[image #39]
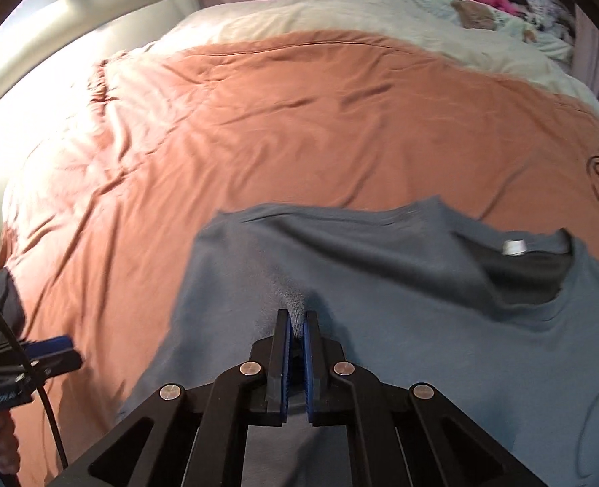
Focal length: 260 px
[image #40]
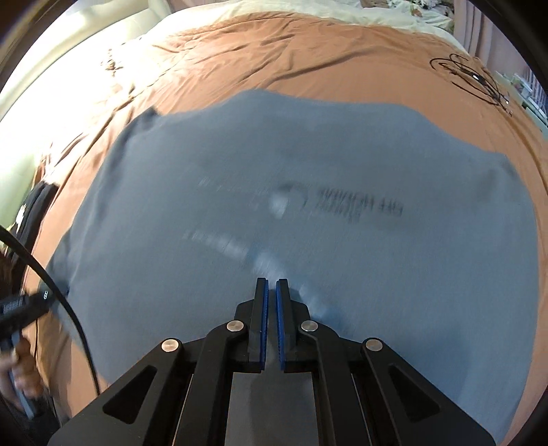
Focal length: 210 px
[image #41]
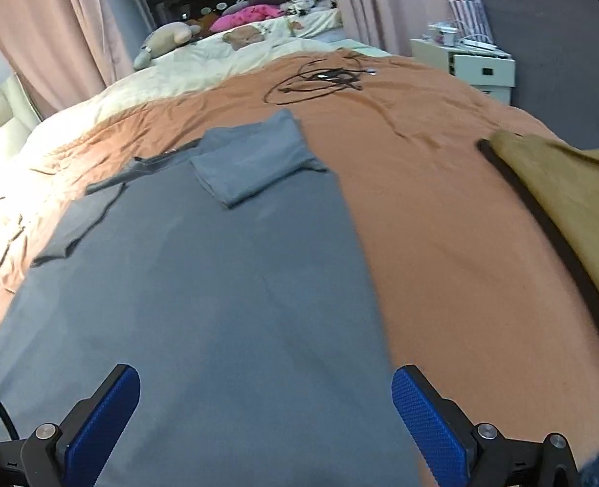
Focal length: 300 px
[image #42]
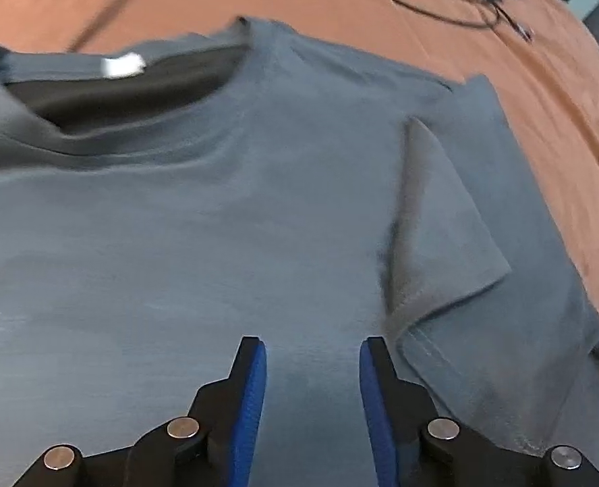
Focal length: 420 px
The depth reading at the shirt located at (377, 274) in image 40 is 0.117 meters.
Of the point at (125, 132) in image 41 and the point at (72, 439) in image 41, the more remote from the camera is the point at (125, 132) in image 41.
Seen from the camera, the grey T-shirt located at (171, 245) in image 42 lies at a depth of 0.181 meters.
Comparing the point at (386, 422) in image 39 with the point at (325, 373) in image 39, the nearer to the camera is the point at (386, 422) in image 39.
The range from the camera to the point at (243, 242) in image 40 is 0.148 meters.
